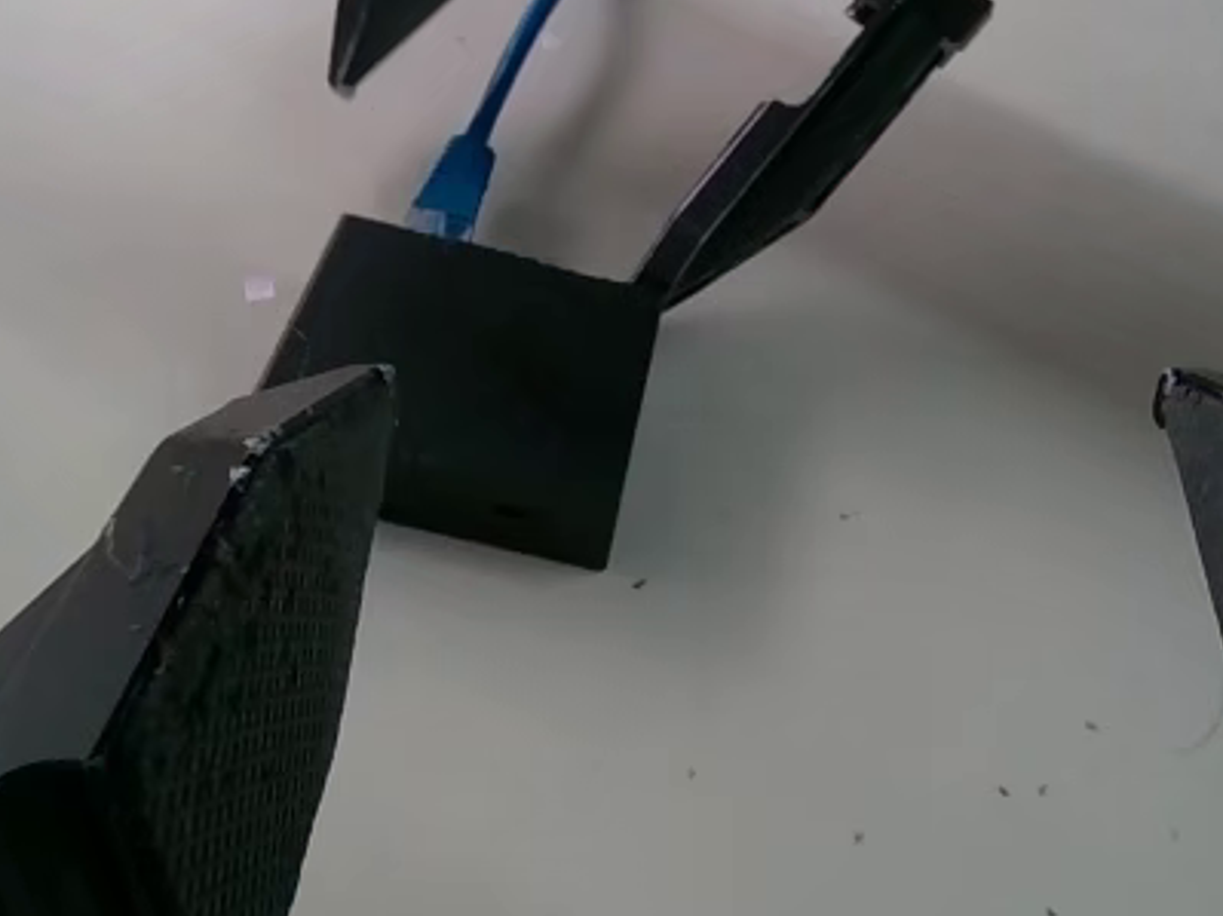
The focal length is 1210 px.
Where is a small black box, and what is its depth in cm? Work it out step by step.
Location: (522, 359)
Endpoints: (279, 345), (633, 431)
Apparent size = sqrt((633 - 279)^2 + (431 - 345)^2) = 364 px
Physical size: about 5.6 cm
Distance = focal length * physical size / apparent size = 1210 * 5.6 / 364 = 18.6 cm
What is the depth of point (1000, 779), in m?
0.168
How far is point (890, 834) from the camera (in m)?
0.160
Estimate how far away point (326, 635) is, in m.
0.084
